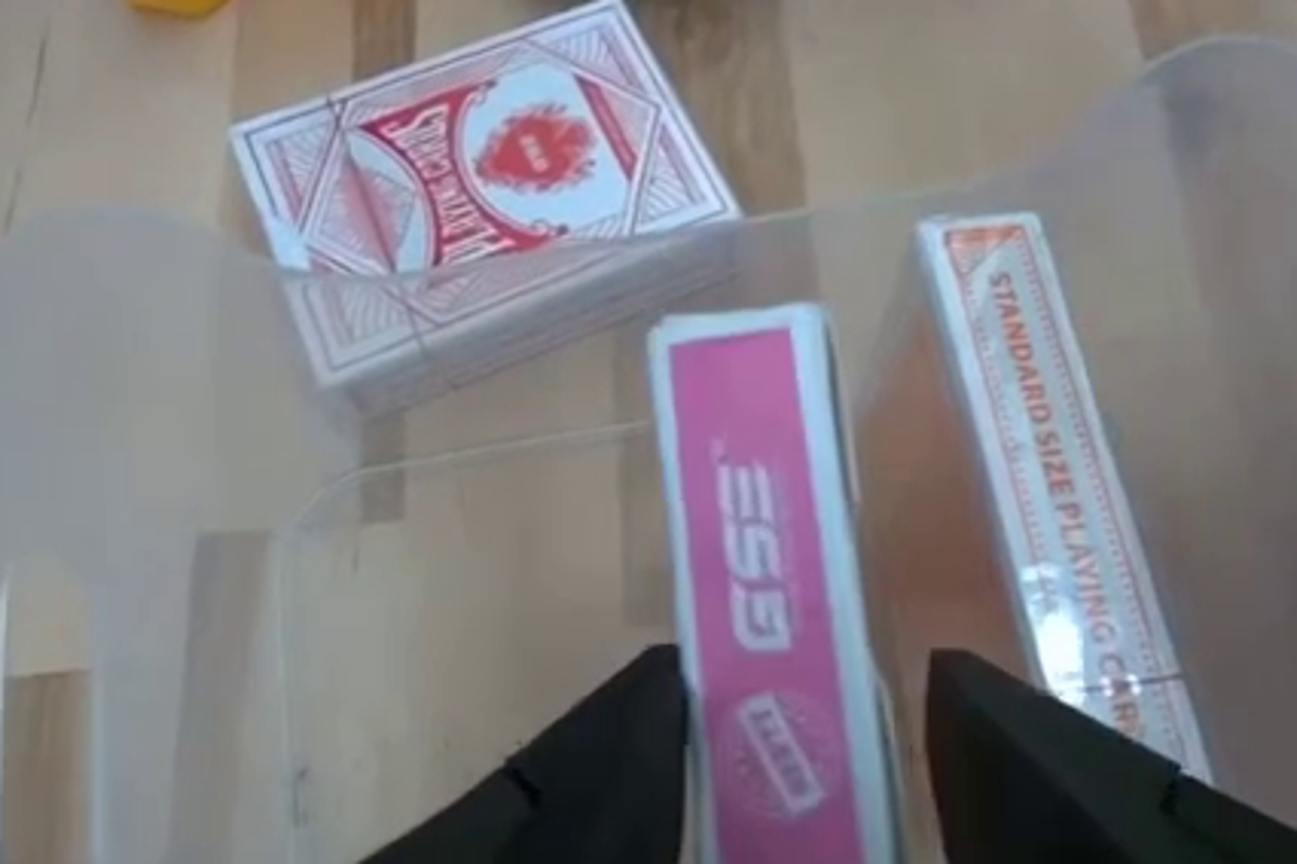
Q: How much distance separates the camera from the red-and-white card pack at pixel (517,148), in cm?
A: 20.7 cm
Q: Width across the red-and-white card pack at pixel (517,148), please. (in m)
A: 0.084 m
